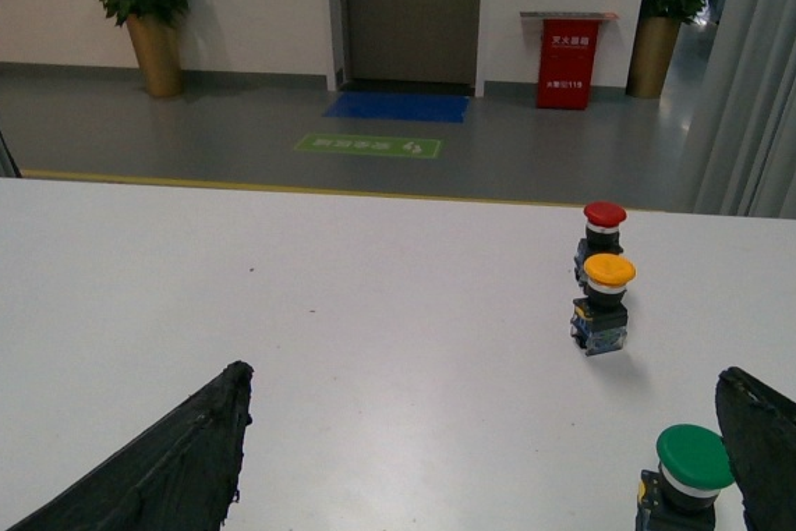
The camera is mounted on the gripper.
which way to nudge the arm for the red button near <604, 227>, left or right
Use a full sentence.
To reach the red button near <604, 227>, the hand has to go right.

How far must the end effector travel sideways and vertically to aim directly at the green button near <685, 491>? Use a full sentence.
Lining the jaws up with the green button near <685, 491> requires a translation of 4.1 in to the right and 5.5 in down.

What side-to-side motion aligns the claw with the yellow button near <607, 300>? Use a full sentence.
Seen from the wrist camera, the yellow button near <607, 300> is offset from the fingertips by 4.9 in to the right.

Forward gap along the gripper's axis between gripper tips and the green button near <685, 491>? Use a full sentence.
The forward offset of the green button near <685, 491> from the gripper's fingertips along the approach axis is 3.3 in.

